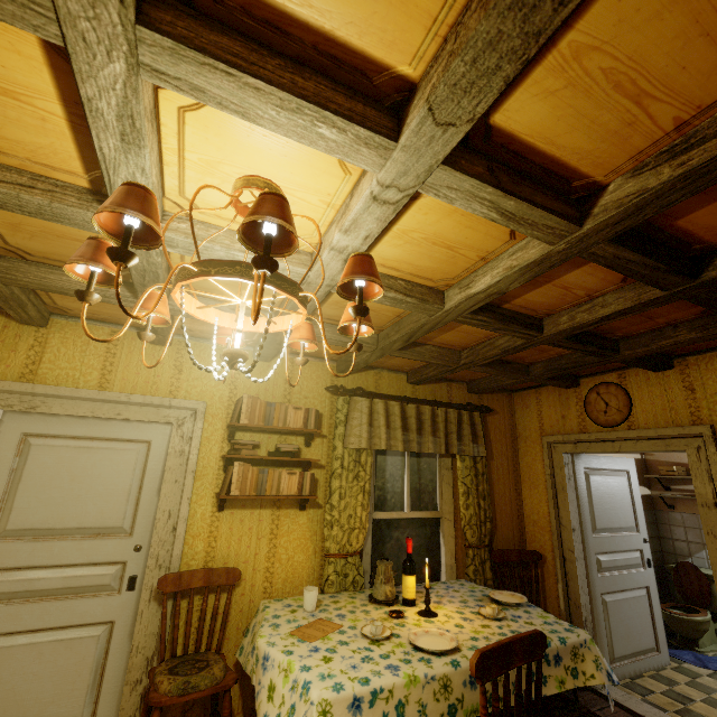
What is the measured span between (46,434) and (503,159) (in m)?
3.34

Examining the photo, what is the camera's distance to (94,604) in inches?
98.3

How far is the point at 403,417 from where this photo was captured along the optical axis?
363 cm

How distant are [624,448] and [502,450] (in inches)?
49.7

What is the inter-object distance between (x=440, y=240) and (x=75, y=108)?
4.68ft

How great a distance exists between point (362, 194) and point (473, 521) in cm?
352

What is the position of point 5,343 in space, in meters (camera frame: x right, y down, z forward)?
(-2.56, -0.11, 2.60)

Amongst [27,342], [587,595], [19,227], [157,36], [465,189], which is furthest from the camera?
[587,595]

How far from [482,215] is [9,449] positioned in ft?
11.0

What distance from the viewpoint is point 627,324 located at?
254 cm

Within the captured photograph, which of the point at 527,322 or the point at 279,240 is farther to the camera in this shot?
the point at 527,322

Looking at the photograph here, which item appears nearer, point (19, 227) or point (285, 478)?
point (19, 227)

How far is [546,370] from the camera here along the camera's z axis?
11.2 feet

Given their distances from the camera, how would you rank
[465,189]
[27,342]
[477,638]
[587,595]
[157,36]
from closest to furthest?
[157,36] → [465,189] → [477,638] → [27,342] → [587,595]

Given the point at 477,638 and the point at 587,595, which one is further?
the point at 587,595

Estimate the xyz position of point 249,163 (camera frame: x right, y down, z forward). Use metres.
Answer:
(-0.40, -0.72, 1.31)

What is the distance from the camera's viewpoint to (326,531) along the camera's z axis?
3102mm

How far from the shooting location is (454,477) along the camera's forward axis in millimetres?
3955

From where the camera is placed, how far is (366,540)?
3.35 metres

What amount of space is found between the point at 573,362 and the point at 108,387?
388 centimetres

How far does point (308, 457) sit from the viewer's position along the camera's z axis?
3.33 m

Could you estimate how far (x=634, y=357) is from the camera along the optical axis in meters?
2.86

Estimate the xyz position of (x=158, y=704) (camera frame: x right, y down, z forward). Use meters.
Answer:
(-1.14, 1.97, 2.04)
